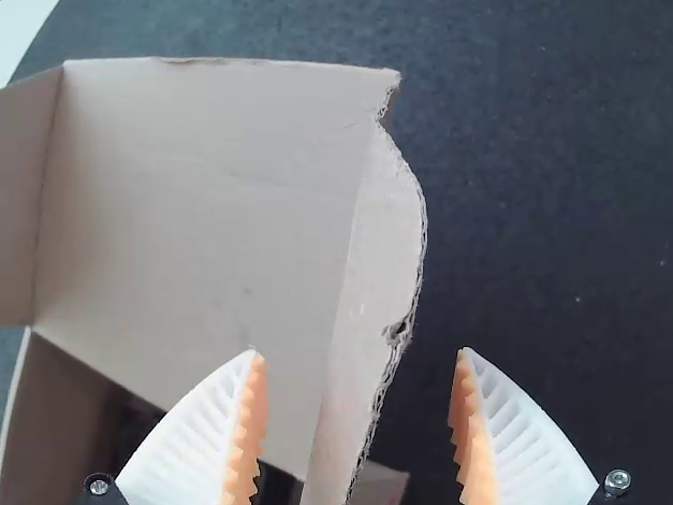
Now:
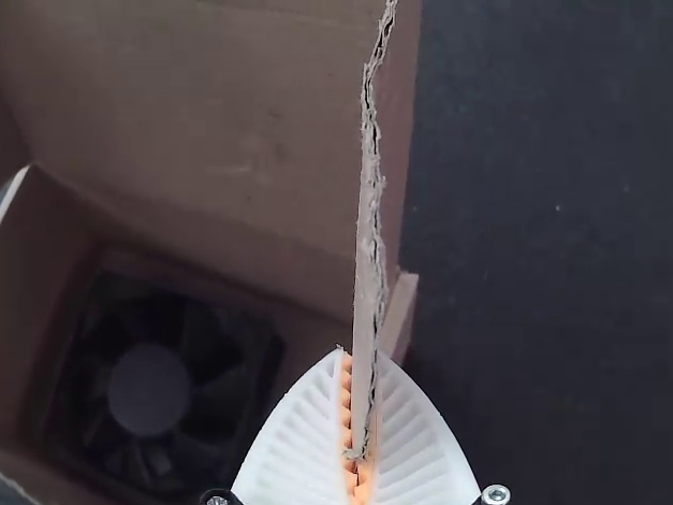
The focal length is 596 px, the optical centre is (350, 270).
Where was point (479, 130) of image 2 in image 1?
[490, 208]
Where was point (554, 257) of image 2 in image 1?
[570, 360]
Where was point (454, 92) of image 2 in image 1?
[462, 161]
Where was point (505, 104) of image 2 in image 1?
[520, 168]
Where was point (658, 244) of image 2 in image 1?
out of view
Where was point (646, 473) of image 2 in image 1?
out of view
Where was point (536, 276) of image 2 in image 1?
[547, 385]
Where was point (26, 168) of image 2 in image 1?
[29, 330]
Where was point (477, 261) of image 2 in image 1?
hidden
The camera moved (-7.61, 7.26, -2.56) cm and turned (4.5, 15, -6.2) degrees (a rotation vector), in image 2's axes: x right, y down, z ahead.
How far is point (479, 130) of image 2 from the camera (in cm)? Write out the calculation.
Match in image 1: (490, 208)
Lens distortion: too large to triangulate
Depth by eye ≈ 31.1 cm
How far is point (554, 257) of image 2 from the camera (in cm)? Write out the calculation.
Match in image 1: (570, 360)
Lens distortion: too large to triangulate
Depth by eye ≈ 28.0 cm
